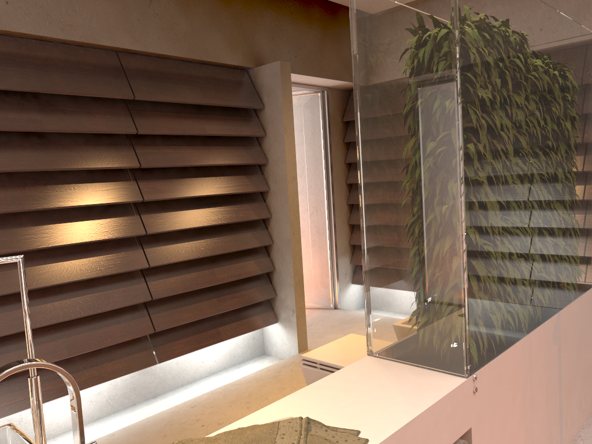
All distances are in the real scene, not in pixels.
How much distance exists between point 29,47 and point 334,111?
8.72 feet

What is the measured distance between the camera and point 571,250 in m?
2.18

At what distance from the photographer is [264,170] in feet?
11.9

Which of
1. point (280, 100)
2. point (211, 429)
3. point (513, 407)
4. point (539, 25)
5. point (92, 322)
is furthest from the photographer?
point (280, 100)

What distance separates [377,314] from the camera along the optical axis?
1.67 m

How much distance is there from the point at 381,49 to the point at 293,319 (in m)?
2.36

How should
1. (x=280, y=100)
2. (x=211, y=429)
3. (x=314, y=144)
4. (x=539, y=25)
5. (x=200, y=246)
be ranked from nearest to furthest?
1. (x=539, y=25)
2. (x=211, y=429)
3. (x=200, y=246)
4. (x=280, y=100)
5. (x=314, y=144)

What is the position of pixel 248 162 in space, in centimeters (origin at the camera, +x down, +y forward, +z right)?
(-40, 345, -32)

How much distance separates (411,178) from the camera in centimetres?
153

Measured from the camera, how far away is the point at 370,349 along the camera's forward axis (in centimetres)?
170

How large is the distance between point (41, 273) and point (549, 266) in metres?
2.30

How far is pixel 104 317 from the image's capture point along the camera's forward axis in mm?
2806

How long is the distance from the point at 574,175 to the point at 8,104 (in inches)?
102

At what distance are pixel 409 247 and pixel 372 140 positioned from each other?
0.36 metres

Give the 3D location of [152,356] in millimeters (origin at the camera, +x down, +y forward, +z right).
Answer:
(780, 2961, -830)

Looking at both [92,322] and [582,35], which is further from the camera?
[92,322]

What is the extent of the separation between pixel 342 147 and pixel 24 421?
3.25 m

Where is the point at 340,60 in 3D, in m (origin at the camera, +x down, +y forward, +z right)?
(-1.34, 4.26, 0.37)

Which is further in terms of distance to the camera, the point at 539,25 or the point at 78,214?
the point at 78,214

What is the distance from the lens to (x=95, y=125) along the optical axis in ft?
8.84

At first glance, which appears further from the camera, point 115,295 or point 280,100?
point 280,100

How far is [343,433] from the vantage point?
1186 millimetres

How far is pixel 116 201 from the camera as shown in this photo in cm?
277
